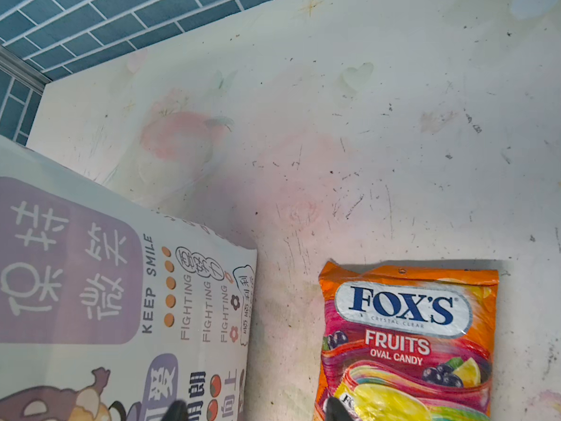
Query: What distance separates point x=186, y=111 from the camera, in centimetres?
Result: Approximately 48.5 cm
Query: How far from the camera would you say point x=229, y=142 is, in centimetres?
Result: Approximately 43.0 cm
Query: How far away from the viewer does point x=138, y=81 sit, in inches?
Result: Approximately 22.2 in
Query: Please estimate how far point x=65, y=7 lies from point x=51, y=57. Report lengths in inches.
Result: Approximately 7.1 in
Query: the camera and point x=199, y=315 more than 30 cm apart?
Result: Nope
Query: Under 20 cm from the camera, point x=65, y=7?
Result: Nope
